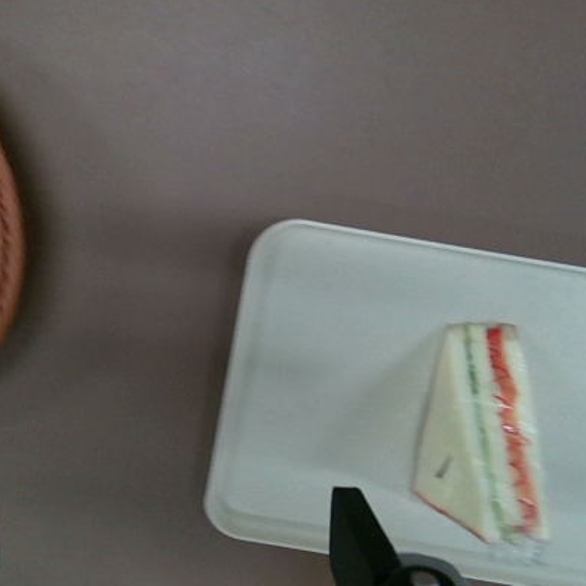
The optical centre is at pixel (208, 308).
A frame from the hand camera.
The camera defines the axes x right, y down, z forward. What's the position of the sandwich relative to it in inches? (6.9, 3.2, 14.5)
